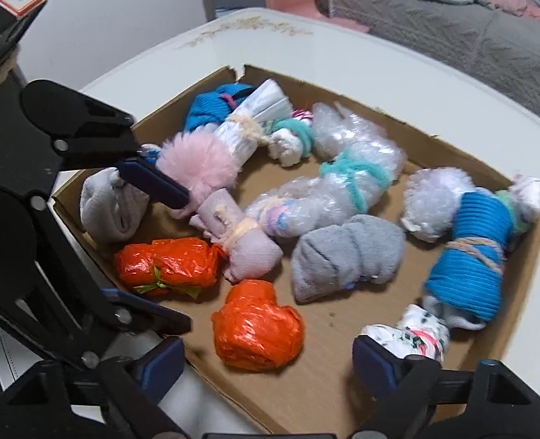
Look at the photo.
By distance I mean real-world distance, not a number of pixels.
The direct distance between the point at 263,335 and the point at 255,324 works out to 7 millimetres.
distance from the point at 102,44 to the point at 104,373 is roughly 1366 millimetres
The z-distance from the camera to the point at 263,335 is 170 millimetres.
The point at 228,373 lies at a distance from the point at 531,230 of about 219 millimetres.
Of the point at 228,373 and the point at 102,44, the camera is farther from the point at 102,44.
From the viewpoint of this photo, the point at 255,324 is 172 millimetres away.
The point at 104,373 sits 76 millimetres from the camera.
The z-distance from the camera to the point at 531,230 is 181 millimetres.
